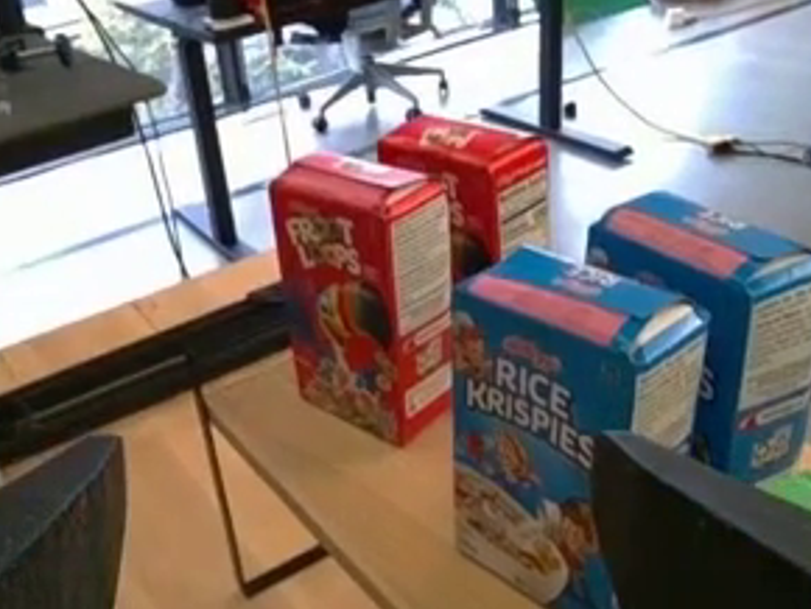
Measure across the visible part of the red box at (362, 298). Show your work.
Physical span ≈ 13.1 cm
Edges: (355, 161), (370, 431)
Apparent span = √((370 - 355)² + (431 - 161)²) = 270 px
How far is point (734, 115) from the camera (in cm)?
339.4
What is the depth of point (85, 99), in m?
1.118
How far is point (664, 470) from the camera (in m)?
0.092
